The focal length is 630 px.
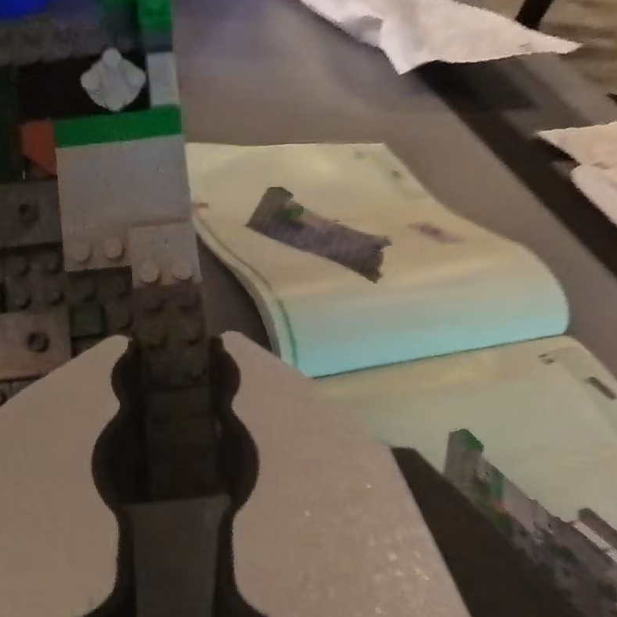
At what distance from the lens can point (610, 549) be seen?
0.278 meters

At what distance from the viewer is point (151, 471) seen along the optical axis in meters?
0.135

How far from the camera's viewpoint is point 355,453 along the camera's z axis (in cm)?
9.5

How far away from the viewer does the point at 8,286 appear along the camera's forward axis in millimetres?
143

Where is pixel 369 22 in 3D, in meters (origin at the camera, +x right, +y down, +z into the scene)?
(0.037, -0.229, 0.575)

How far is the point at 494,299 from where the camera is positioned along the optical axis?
1.150ft

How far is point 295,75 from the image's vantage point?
1.724 ft

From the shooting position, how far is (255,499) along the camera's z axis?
0.272ft

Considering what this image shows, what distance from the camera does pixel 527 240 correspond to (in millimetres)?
444

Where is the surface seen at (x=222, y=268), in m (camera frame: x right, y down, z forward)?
(-0.050, -0.018, 0.330)

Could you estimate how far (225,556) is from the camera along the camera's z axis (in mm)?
74
